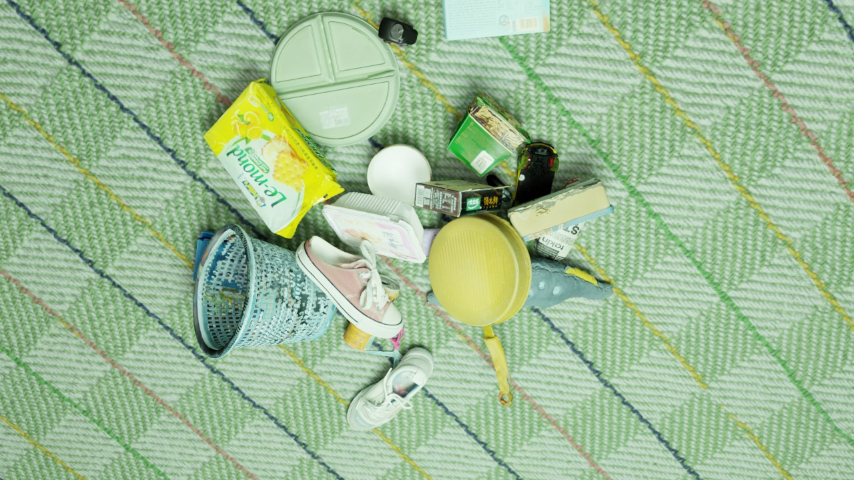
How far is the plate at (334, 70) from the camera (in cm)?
106.1
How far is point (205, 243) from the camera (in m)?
1.14
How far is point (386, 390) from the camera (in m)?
1.17
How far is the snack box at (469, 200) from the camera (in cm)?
103.5
